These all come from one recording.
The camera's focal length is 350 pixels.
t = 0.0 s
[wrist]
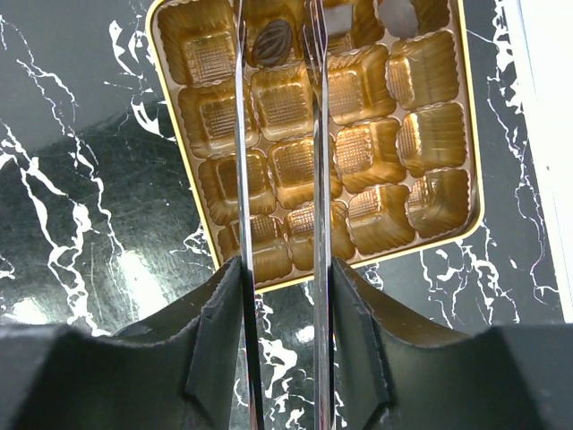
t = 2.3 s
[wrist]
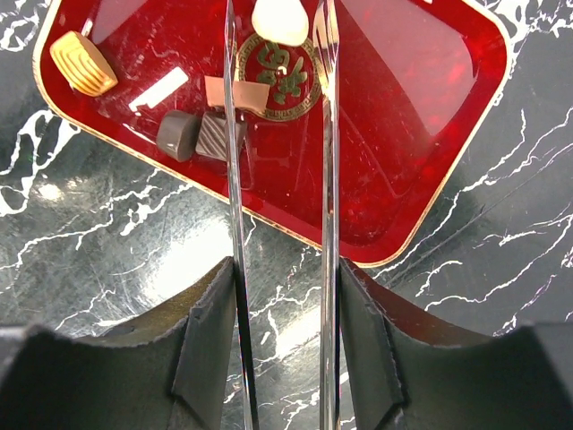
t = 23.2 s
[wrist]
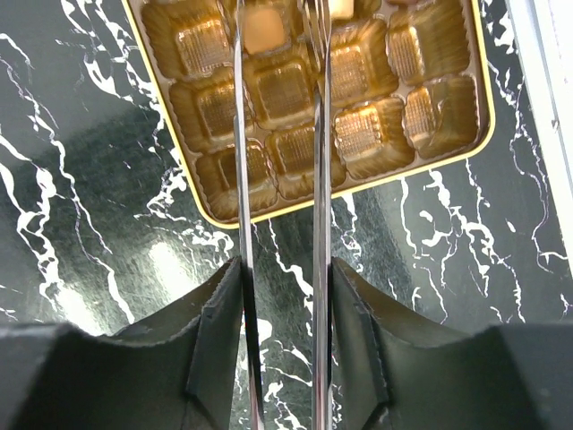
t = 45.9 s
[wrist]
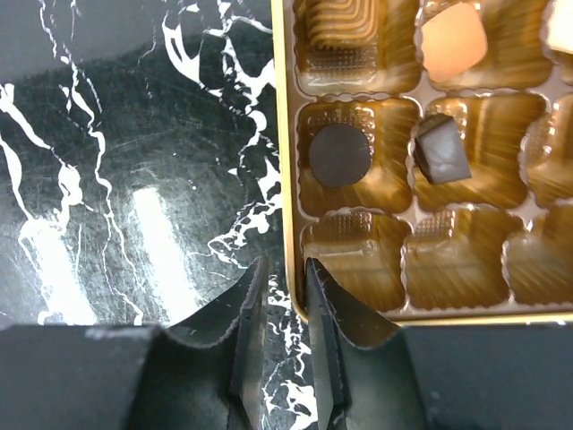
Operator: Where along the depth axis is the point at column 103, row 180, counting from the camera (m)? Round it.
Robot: 0.18
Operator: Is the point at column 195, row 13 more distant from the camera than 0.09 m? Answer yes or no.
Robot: Yes
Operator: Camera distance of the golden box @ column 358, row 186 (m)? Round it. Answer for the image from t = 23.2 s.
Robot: 0.21
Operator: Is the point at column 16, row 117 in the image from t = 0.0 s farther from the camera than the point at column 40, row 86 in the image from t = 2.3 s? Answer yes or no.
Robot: Yes
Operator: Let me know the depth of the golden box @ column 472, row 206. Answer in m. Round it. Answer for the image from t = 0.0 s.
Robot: 0.24
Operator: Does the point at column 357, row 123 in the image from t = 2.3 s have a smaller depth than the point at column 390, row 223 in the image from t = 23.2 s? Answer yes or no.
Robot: Yes
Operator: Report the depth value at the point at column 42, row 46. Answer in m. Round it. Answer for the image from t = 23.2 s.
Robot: 0.24
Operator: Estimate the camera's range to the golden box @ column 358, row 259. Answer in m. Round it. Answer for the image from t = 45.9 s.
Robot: 0.17
